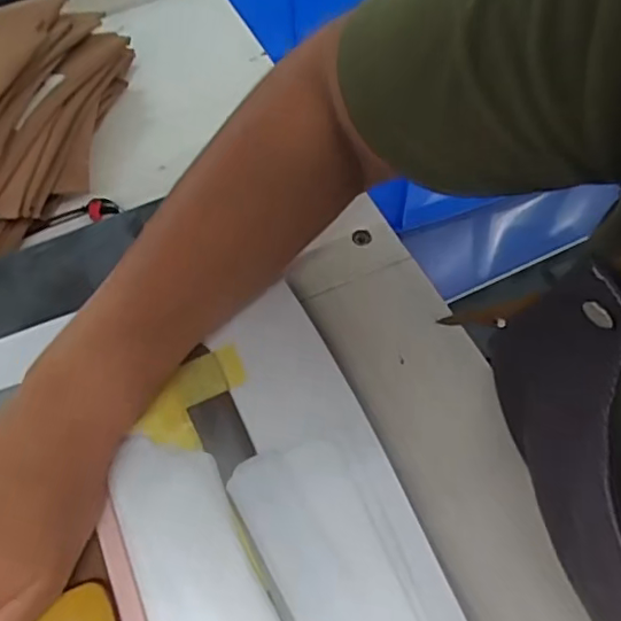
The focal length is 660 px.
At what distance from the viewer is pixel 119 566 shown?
0.969ft

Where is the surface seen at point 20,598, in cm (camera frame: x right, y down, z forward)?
(-12.0, 11.8, 26.7)

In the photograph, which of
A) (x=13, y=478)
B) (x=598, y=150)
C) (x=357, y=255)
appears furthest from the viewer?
(x=357, y=255)

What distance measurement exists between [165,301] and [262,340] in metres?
0.063

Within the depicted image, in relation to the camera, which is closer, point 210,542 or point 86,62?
point 210,542

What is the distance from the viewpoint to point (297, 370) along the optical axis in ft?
1.156

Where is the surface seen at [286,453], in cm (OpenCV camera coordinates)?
(-1.3, 7.0, 32.6)

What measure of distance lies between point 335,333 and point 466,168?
12.2 cm

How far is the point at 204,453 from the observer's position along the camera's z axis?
0.323 metres

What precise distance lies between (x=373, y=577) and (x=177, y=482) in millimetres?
99

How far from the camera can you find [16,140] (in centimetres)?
41.6

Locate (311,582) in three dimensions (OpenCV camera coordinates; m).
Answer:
(0.000, 0.119, 0.295)

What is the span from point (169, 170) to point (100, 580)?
0.275m

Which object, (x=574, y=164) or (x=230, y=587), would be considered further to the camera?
(x=230, y=587)

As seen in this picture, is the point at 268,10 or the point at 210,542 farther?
the point at 268,10

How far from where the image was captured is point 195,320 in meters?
0.332

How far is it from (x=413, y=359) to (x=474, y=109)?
15.1cm

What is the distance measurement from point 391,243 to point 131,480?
8.29 inches

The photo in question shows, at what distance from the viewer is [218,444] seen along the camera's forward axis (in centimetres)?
32.7

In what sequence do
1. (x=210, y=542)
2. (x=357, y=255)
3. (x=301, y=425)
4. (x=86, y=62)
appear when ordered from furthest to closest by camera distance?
(x=86, y=62), (x=357, y=255), (x=301, y=425), (x=210, y=542)

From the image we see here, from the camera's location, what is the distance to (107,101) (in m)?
0.483

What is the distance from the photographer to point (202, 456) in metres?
0.323

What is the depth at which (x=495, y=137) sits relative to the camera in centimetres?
27.4
